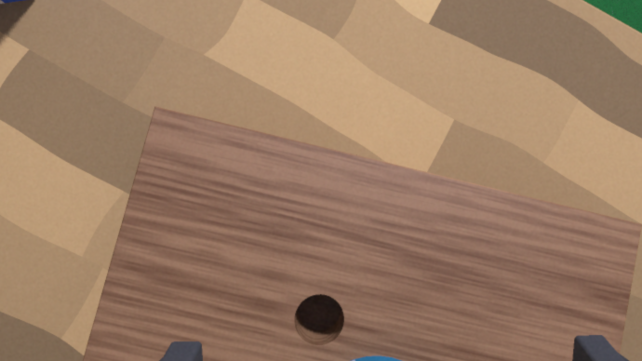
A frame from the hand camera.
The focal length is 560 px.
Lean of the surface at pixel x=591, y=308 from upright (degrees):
90
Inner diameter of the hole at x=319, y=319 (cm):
1.8
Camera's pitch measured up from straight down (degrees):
4
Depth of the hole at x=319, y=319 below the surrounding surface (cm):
2.6
